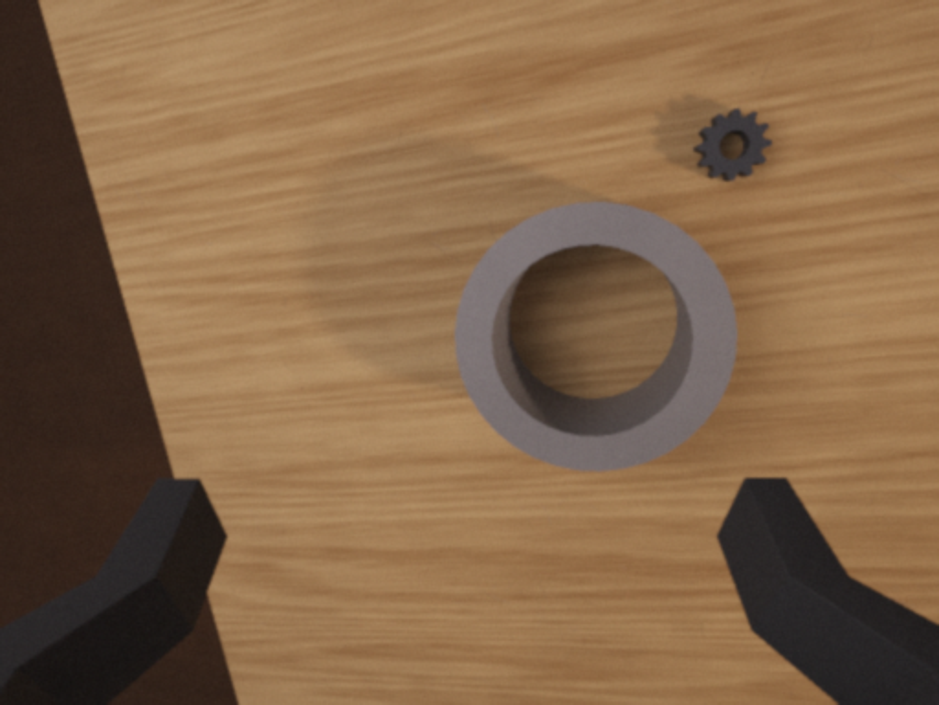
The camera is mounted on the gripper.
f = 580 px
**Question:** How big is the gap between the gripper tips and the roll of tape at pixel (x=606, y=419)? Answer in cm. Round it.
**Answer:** 14 centimetres

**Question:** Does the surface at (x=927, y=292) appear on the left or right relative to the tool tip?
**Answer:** right

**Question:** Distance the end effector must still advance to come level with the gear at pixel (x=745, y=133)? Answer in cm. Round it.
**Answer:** 16 centimetres

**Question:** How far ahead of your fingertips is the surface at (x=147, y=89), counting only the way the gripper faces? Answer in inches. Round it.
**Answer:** 9 inches

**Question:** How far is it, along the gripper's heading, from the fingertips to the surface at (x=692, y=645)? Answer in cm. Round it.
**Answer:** 6 centimetres

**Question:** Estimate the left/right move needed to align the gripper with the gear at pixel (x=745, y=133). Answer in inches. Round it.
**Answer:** 4 inches to the right

